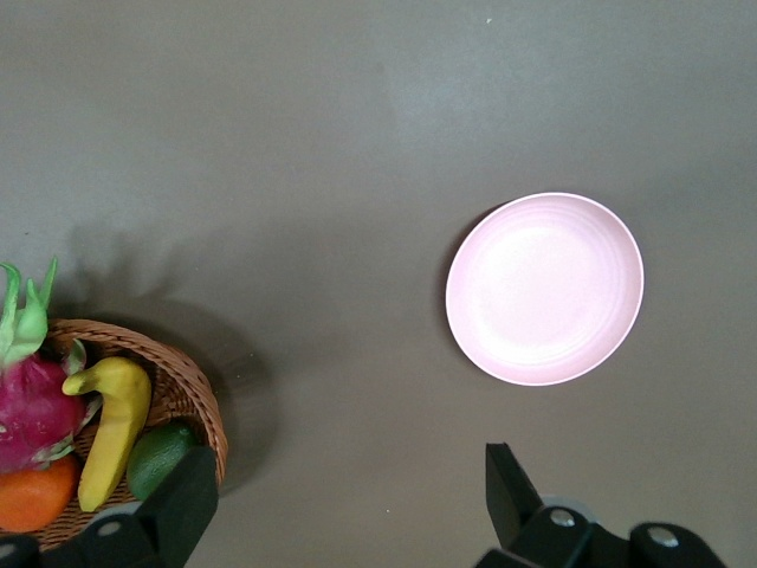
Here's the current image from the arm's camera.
1. Toward the wicker basket located at 172,366: must the bare pink plate located at 545,283 shift left or right in the frame?
A: right
B: left
B
2. Which direction on screen, down or up, brings the bare pink plate located at 545,283 to the long yellow banana?
A: down
B: up
A
3. Which way along the image's horizontal axis does the long yellow banana need to go to meet the bare pink plate located at 545,283? Pick left or right.
A: left
B: right
B
